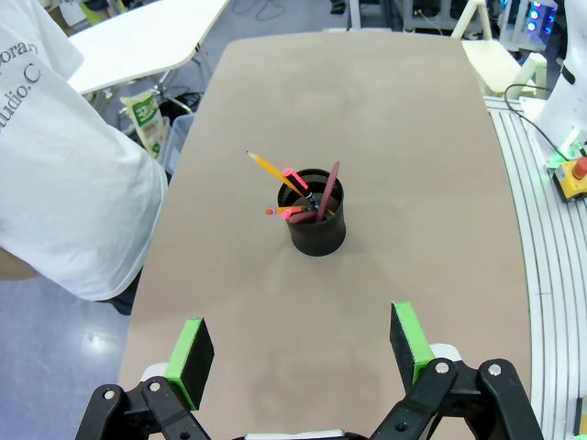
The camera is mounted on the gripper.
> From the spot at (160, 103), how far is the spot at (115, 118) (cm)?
approx 54.6 centimetres
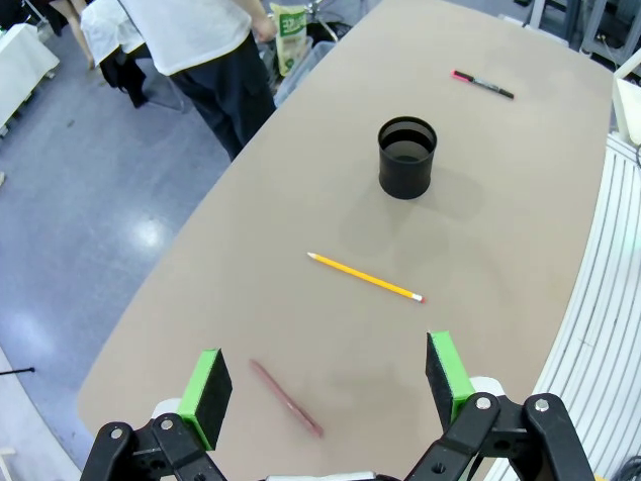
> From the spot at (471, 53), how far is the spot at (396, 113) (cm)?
approx 25.4 centimetres
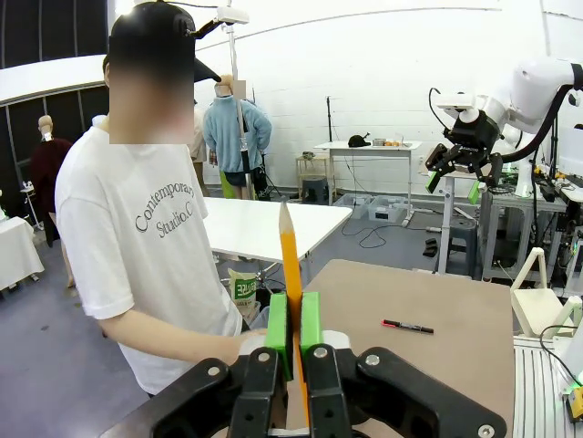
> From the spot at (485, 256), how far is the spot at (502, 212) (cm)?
approx 70.5 centimetres
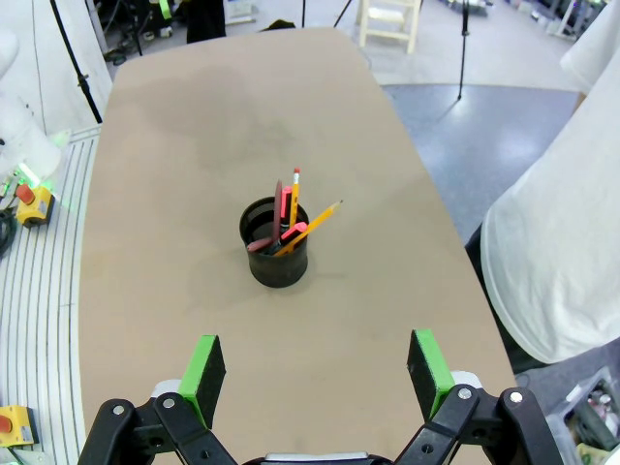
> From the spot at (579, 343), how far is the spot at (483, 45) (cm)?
approx 316.4 centimetres
